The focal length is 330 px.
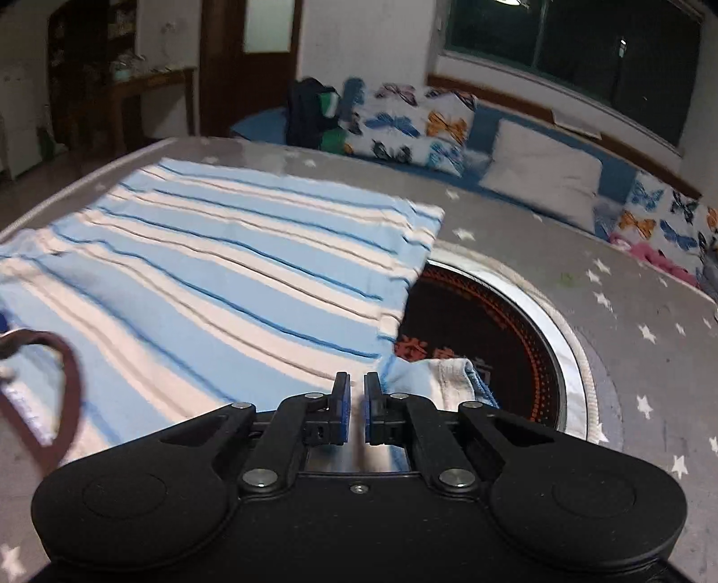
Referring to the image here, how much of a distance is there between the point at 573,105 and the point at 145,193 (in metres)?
2.486

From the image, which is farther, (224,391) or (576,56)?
(576,56)

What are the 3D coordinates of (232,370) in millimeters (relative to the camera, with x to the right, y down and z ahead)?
(-77, 43, 192)

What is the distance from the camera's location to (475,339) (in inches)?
9.60

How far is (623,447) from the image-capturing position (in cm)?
17.1

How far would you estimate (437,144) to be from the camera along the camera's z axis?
1459mm

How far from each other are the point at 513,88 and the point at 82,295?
244.8cm

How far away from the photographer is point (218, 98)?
211.4cm

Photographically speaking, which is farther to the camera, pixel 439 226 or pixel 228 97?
pixel 228 97

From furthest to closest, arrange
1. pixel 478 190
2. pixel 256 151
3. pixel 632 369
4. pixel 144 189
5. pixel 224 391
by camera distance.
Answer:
pixel 478 190 > pixel 256 151 > pixel 144 189 > pixel 632 369 > pixel 224 391

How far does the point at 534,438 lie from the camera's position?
71 mm

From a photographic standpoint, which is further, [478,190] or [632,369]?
[478,190]

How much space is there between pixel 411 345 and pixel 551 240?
11.69 inches

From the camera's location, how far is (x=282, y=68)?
1946 millimetres

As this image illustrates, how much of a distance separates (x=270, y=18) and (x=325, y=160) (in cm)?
233.5

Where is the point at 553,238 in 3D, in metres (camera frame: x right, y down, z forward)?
(0.263, -0.085, 0.400)

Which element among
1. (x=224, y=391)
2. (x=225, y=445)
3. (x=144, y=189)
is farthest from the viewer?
(x=144, y=189)

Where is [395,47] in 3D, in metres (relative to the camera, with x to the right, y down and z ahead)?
(0.201, -1.424, 1.496)

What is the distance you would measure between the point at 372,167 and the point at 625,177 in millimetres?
1689

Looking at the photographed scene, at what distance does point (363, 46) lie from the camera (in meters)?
1.537

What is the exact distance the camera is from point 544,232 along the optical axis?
0.408 metres

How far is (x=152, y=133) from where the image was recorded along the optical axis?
230.2 centimetres

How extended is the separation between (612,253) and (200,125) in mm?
2683
